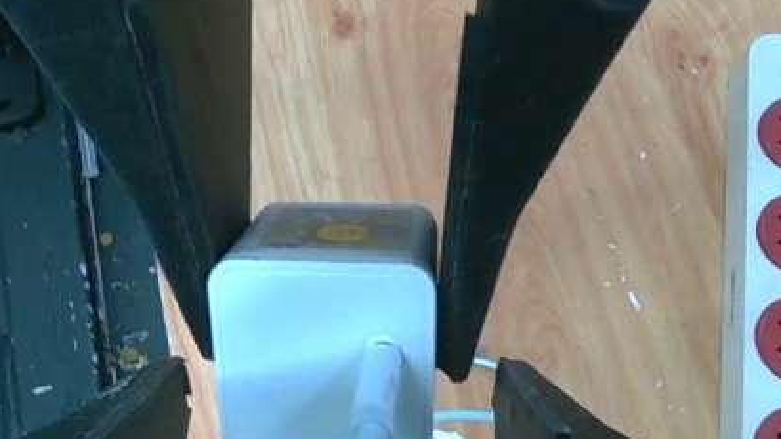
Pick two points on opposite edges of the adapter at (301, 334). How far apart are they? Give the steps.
True span ≈ 3.2 cm
Endpoints: (212, 334), (436, 334)
Apparent span = 436 − 212 = 224 px
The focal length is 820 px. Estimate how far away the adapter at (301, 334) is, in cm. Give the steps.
Distance from the camera = focal length × true span / apparent span = 820 × 3.2 / 224 = 11.7 cm
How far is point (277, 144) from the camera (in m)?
0.406
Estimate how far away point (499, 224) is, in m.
0.105
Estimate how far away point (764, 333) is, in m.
0.326
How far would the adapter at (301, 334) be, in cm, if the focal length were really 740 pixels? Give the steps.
Distance from the camera = focal length × true span / apparent span = 740 × 3.2 / 224 = 10.6 cm
